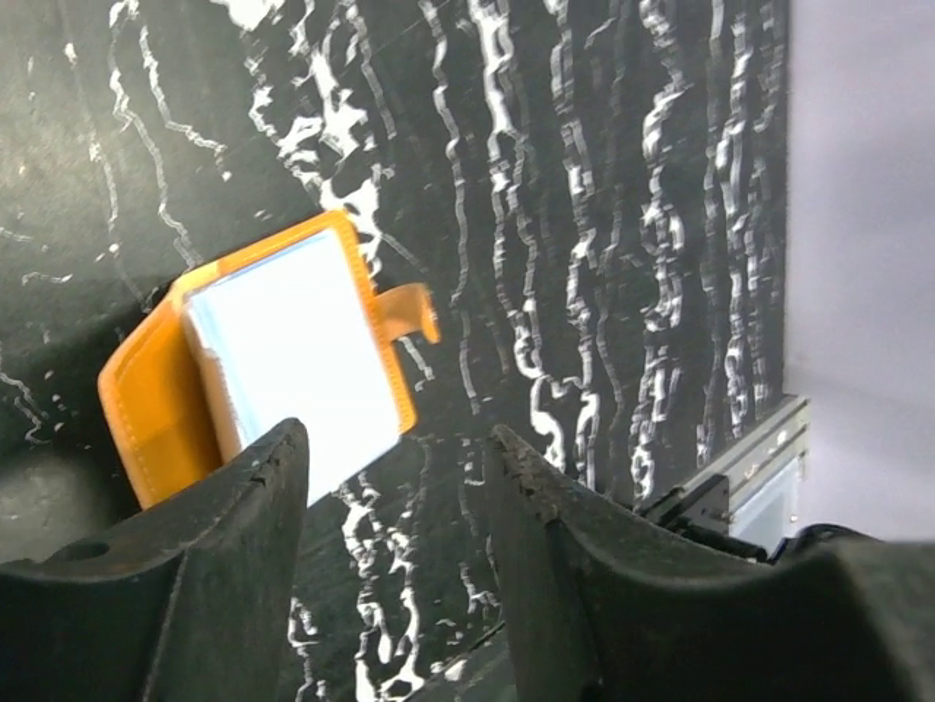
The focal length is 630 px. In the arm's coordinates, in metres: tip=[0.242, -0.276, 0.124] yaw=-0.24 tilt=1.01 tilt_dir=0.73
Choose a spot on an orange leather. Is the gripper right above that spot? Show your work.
Orange leather: at (154, 383)
Where the gripper would land: (214, 387)
Gap right in the image ≈ -0.019 m
Gap up in the image ≈ 0.003 m
Image right, in the arm's axes = (cos(yaw), sin(yaw)) = (cos(-0.24), sin(-0.24)) = (0.971, -0.238)
Image up, in the arm's axes = (-sin(yaw), cos(yaw)) = (0.238, 0.971)
Move = gap right * image right + gap up * image up = -0.019 * (0.971, -0.238) + 0.003 * (0.238, 0.971) = (-0.018, 0.007) m
Goal = tip + move = (0.242, -0.276) + (-0.018, 0.007) = (0.224, -0.269) m
Length of the move = sqrt((-0.018)^2 + 0.007^2) = 0.019 m
Lined up (within 0.02 m)? 0.019 < 0.02, so yes
